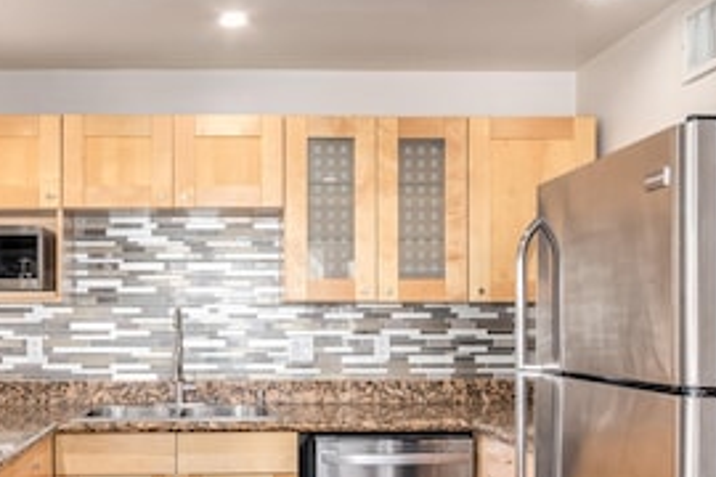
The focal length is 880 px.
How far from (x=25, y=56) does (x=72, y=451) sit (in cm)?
167

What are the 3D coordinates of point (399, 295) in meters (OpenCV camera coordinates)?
(0.16, 0.24, 3.73)

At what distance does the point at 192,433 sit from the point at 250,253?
3.23 ft

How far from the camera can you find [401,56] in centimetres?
383

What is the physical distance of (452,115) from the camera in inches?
160

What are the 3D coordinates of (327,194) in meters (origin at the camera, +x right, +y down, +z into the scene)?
(-0.14, -0.18, 3.74)

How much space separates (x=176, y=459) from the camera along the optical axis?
3148mm

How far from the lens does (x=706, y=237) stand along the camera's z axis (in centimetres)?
172

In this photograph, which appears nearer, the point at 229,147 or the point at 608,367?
the point at 608,367

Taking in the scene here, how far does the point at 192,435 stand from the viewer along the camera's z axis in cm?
317

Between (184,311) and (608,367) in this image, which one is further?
(184,311)

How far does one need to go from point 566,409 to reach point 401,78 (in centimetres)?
227

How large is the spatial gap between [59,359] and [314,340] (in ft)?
3.73

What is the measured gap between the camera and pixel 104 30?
3326mm

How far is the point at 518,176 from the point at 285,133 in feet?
3.27

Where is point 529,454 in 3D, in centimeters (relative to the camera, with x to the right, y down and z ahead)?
(50, 65, 265)

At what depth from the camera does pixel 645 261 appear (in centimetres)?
183

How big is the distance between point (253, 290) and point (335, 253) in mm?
430

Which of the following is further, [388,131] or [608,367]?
[388,131]

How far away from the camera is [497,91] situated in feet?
13.6

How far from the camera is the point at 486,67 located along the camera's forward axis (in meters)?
4.07
